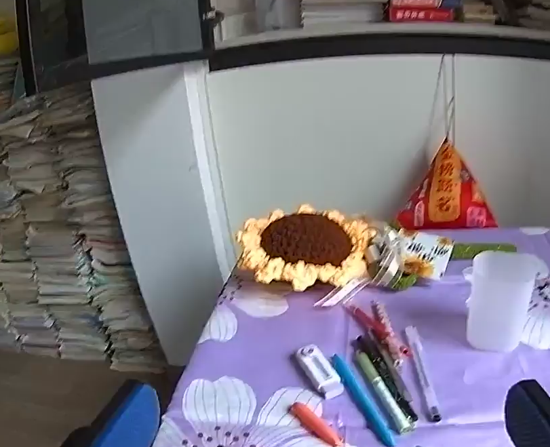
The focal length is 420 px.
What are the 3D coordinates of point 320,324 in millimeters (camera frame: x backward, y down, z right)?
(-507, 126, 56)

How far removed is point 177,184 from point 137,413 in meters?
0.828

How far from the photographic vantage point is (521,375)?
1.185ft

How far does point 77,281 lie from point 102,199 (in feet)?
1.035

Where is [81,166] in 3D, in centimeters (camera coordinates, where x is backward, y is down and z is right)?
(-100.6, -15.6, -51.0)

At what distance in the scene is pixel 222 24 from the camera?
88.1 centimetres

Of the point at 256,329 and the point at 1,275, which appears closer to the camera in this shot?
the point at 256,329

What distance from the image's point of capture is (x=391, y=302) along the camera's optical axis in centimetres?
52.3

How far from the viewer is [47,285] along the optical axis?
120.7 centimetres

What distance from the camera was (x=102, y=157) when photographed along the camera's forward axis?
3.230 feet

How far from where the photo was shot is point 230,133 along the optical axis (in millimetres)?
898

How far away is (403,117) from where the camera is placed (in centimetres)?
82.1

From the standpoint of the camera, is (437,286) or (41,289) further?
(41,289)

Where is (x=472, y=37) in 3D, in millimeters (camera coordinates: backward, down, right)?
(-744, -404, 396)

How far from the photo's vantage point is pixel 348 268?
56.5 centimetres

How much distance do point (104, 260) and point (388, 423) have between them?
992mm

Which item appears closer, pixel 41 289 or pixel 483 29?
pixel 483 29

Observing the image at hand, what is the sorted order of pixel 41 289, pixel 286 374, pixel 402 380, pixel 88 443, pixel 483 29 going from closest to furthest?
pixel 88 443
pixel 402 380
pixel 286 374
pixel 483 29
pixel 41 289

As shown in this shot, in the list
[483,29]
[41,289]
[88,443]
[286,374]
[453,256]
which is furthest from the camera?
[41,289]

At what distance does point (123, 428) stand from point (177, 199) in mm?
847

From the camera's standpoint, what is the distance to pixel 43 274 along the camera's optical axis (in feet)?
3.921

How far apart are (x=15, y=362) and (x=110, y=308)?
2.024ft

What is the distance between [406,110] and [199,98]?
43.5 centimetres
